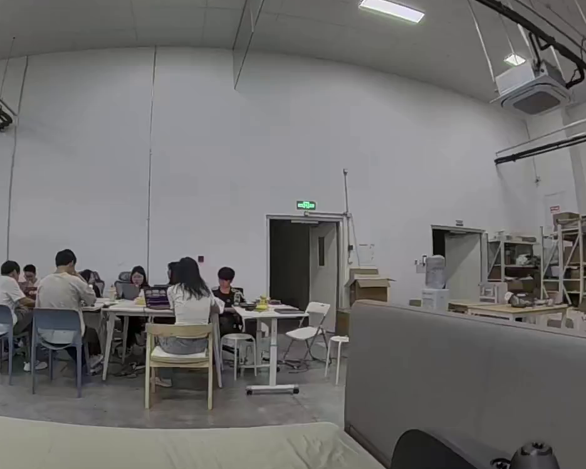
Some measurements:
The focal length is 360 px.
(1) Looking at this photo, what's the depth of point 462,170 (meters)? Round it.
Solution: It's about 8.22 meters away.
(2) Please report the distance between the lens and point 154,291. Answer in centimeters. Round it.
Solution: Looks like 347 centimeters.
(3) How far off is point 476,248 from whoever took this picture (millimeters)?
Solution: 8495 millimeters.
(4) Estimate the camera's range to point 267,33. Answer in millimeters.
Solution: Maybe 6253 millimeters.
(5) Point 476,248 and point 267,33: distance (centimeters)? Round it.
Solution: Estimated: 681 centimeters.
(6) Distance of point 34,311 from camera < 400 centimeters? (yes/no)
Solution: yes
